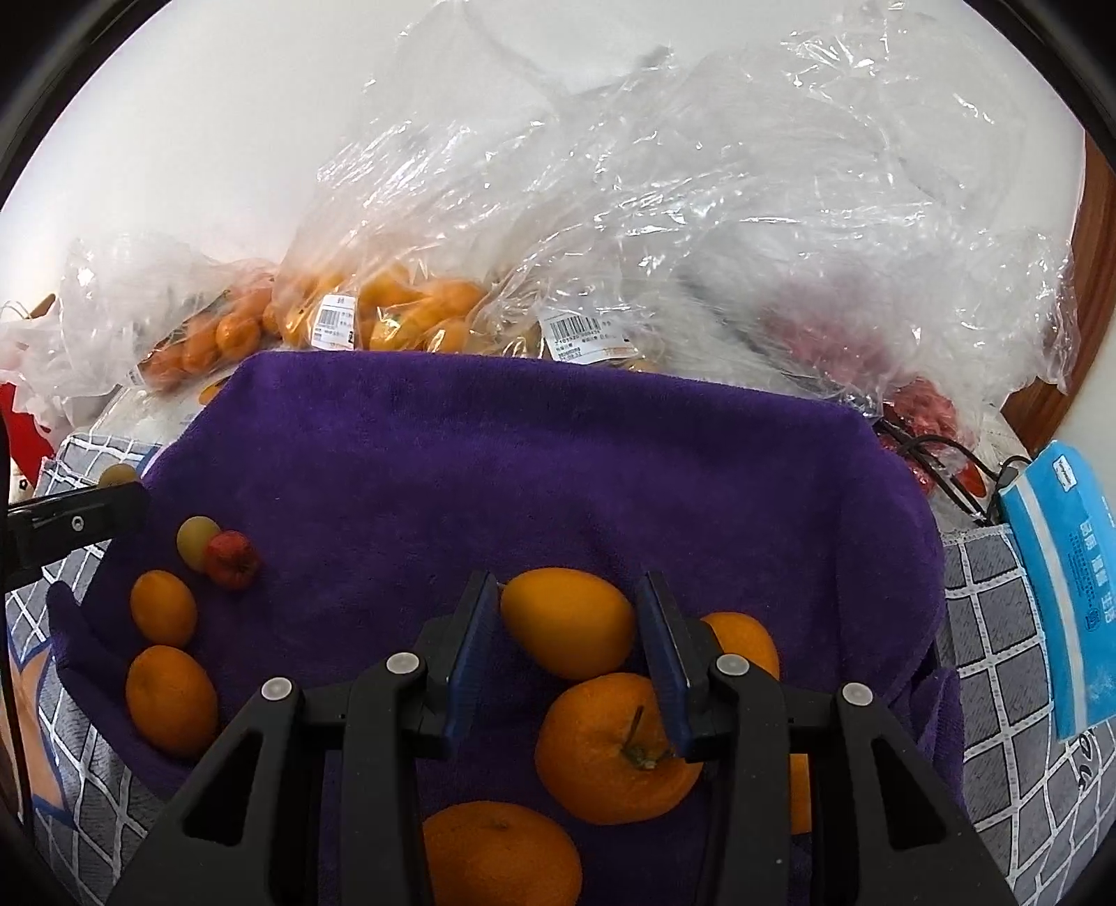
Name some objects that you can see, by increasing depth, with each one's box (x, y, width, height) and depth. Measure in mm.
1. small red fruit: [204, 530, 57, 61]; 127 mm
2. purple towel: [50, 353, 913, 553]; 173 mm

